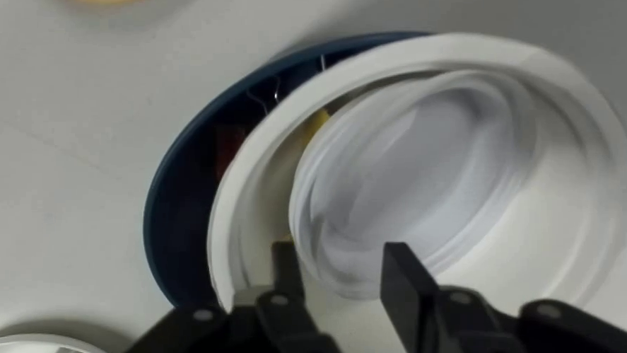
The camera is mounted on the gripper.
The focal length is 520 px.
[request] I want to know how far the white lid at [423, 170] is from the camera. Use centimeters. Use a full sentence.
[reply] In camera coordinates, the white lid at [423, 170] has a depth of 20.6 centimeters.
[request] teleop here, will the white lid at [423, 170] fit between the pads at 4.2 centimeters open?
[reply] no
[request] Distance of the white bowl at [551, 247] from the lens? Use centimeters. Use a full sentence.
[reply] Relative to the camera, the white bowl at [551, 247] sits at a depth of 20.9 centimeters.
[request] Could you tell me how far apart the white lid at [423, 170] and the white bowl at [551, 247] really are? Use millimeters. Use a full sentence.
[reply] As the crow flies, the white lid at [423, 170] to the white bowl at [551, 247] is 61 millimeters.
